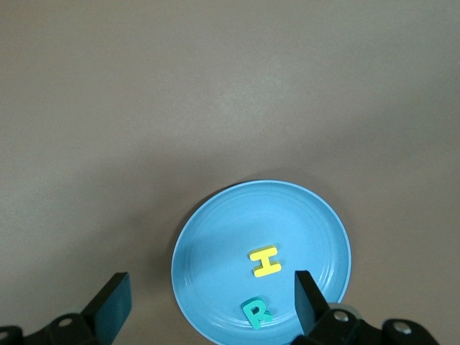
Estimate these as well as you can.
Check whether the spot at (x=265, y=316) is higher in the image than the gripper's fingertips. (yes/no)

No

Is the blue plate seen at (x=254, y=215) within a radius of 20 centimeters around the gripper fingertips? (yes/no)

Yes

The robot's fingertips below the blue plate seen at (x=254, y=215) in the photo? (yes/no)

Yes

